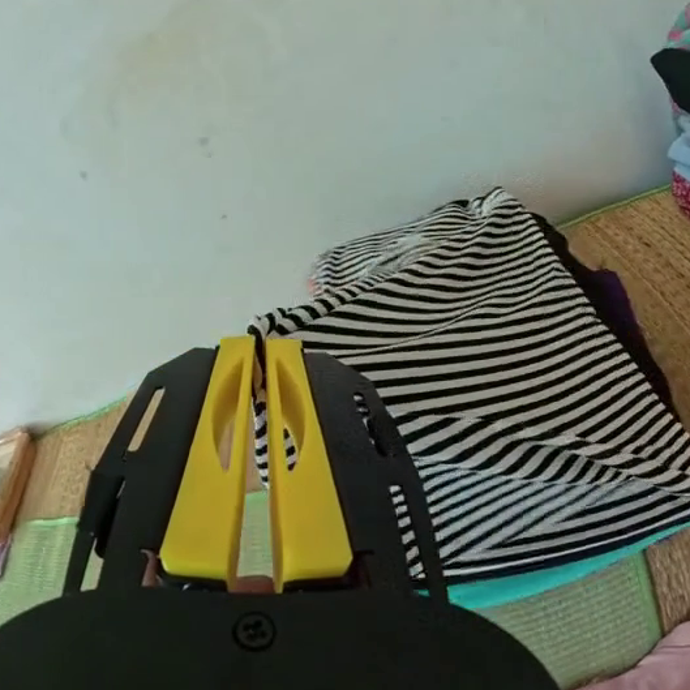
Query: Tell me the distance from the camera to the spot at 333,238. In centimeters, please. A rough figure will do. Leave out the unit.
Result: 58
Query: dist the spot at 348,72 to the spot at 84,261 in centimeters? A rough figure will do. Leave out the unit.
Result: 52
Query: Is it the spot at 82,371 or the spot at 348,72 that's farther from the camera?
Result: spot at 82,371
Query: Compute the depth of the spot at 119,85 in camera coordinates. In centimeters, please. A rough figure will do. Leave out the unit.
Result: 35
Query: Based on this photo, what's the distance between the spot at 333,238 and the spot at 82,371 in centimeters? A rough figure will do. Leave out the unit.
Result: 63
